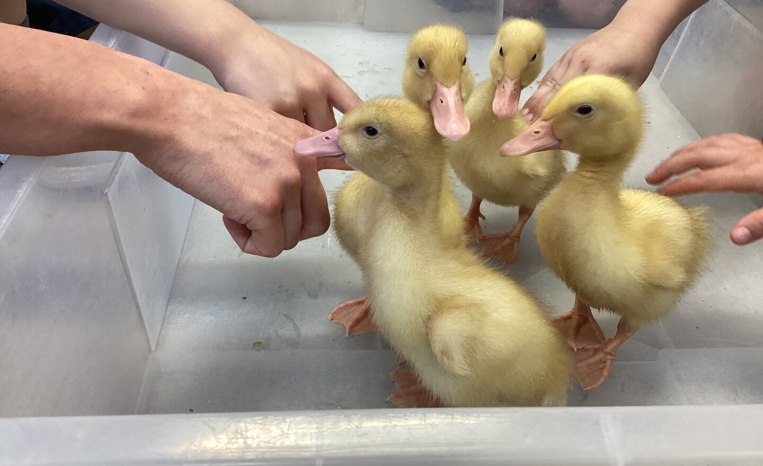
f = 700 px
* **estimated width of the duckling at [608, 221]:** 9.2 centimetres.
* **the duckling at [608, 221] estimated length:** 16.5 centimetres.
